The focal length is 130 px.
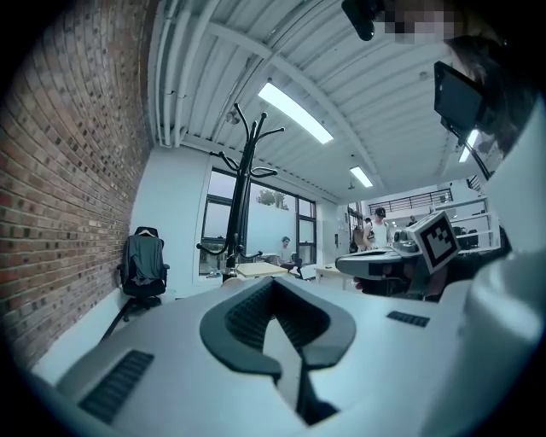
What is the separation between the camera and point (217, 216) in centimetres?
256.1

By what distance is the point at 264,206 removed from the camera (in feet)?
10.70

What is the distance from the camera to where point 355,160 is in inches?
101.60

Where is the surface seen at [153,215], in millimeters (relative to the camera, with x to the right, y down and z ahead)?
(-1875, -40, 1577)

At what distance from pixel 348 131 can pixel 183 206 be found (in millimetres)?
2941

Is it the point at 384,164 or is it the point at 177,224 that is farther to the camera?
the point at 384,164

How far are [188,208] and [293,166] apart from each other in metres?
2.54

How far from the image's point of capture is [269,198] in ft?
11.11

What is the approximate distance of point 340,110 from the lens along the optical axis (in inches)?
56.81

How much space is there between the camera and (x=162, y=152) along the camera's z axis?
1677mm

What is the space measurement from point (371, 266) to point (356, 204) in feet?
18.29

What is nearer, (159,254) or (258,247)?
(159,254)

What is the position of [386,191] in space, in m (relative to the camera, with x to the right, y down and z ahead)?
(3.863, -0.909, 3.548)

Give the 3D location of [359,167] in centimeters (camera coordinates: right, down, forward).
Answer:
(181.1, -106.1, 231.4)

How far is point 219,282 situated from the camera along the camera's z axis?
2.13m

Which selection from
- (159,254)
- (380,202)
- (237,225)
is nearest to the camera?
(237,225)

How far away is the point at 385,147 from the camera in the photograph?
6.420 feet

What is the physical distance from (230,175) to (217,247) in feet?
5.39

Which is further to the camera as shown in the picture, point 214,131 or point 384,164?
point 384,164

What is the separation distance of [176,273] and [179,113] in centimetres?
229.5

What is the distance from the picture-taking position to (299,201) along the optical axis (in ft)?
13.62

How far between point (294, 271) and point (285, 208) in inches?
69.25

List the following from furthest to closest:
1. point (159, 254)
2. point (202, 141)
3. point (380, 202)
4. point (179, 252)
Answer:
point (380, 202)
point (202, 141)
point (179, 252)
point (159, 254)
